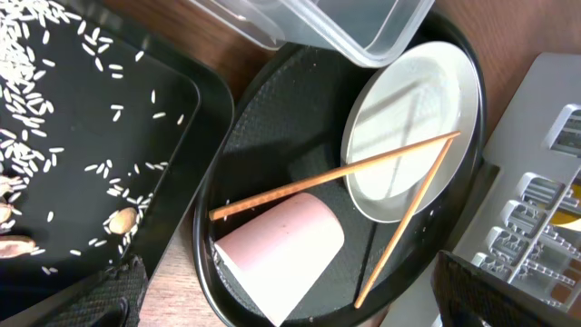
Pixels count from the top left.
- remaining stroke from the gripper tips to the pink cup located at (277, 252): 85 millimetres.
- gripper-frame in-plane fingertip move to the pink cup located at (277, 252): 9 millimetres to the left, 72 millimetres down.
